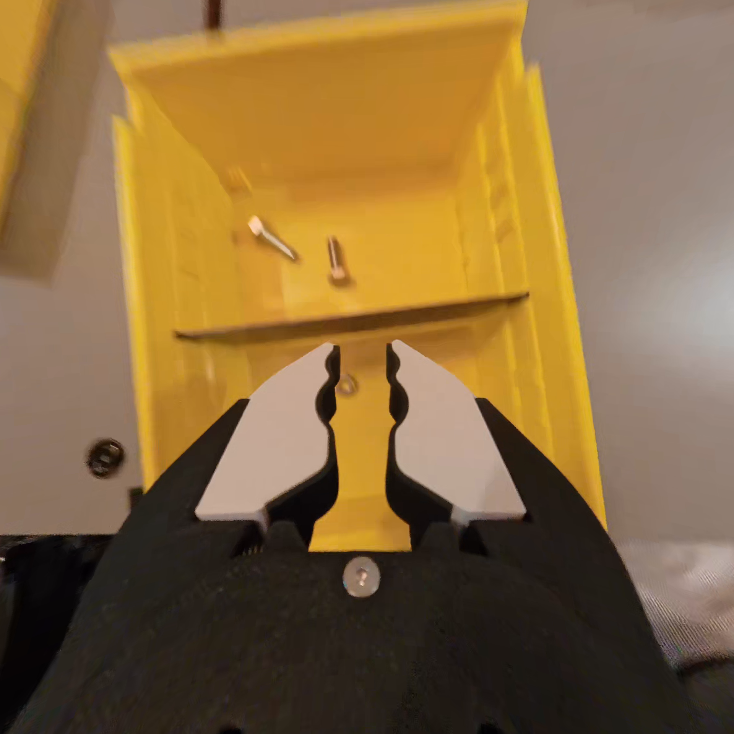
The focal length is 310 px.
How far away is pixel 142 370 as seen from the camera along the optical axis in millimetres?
149

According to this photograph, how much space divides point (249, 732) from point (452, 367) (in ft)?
0.749

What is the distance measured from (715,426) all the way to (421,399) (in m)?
0.306

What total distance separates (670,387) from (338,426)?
0.269m

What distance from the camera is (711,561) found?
247 mm

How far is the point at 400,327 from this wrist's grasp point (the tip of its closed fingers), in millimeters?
108

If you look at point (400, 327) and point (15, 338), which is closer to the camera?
point (400, 327)

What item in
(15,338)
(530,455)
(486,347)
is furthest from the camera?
(15,338)

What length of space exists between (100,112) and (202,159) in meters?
0.154

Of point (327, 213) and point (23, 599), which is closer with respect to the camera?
point (327, 213)

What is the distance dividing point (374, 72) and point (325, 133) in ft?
0.161

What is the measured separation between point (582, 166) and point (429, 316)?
0.195 metres

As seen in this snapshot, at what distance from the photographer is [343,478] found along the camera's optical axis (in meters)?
0.244

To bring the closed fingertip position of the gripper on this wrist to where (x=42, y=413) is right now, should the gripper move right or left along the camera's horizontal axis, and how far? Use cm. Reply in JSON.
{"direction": "left", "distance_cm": 27.6}

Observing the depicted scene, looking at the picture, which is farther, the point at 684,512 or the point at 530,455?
the point at 684,512

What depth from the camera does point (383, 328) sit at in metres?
0.244

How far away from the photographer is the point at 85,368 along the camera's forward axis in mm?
264

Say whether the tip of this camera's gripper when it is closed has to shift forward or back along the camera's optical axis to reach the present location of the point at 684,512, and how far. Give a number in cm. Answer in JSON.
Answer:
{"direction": "forward", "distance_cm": 10.0}

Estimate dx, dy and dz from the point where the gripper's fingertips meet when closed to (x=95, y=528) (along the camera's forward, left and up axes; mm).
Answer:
(116, 228, -146)

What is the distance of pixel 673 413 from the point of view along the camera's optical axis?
24.7cm

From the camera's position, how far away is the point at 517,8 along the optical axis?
15.4 cm

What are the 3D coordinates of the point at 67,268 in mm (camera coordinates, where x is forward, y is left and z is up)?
(268, 261, 86)

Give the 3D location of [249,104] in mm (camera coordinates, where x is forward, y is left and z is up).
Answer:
(188, 72, 160)

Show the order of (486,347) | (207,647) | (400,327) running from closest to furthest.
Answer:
(207,647)
(486,347)
(400,327)

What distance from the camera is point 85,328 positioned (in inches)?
10.45

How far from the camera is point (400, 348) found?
119 mm

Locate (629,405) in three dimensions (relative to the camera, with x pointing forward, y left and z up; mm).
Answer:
(248, -212, -31)
